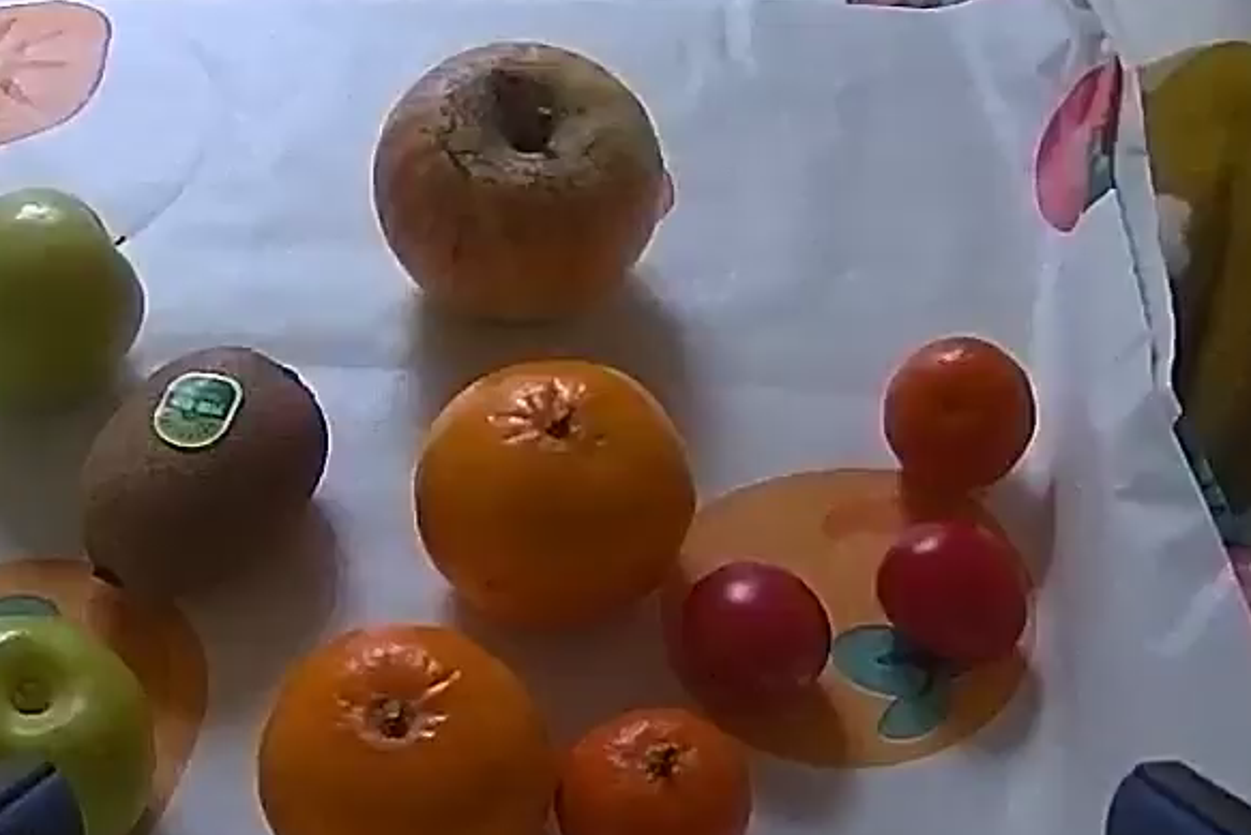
Query: Set the gripper width for the kiwi at pixel (196, 477): how wide is it, in cm? Round it.
Result: 6 centimetres
Query: Teleop here, how wide is the brownish apple at pixel (518, 177) so I can set the jaws, in cm? Round it.
Result: 7 centimetres
